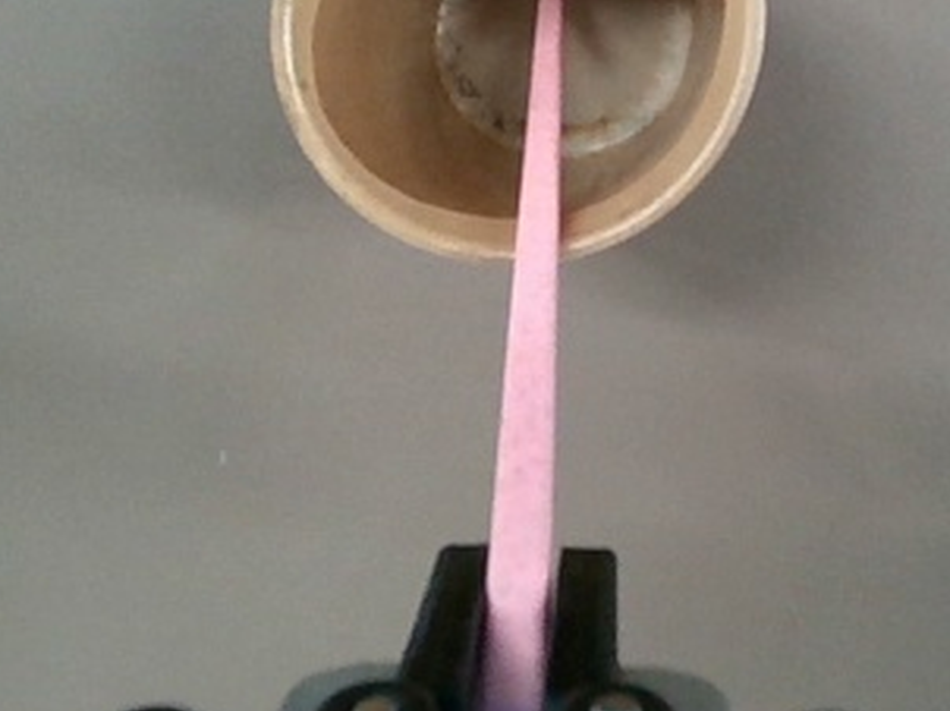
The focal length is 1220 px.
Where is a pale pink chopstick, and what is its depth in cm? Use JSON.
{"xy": [523, 479], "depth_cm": 15.7}
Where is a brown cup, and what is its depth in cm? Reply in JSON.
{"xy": [397, 33], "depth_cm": 27.1}
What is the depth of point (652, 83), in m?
0.310
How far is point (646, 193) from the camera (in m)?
0.211
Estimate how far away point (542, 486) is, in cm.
15.6
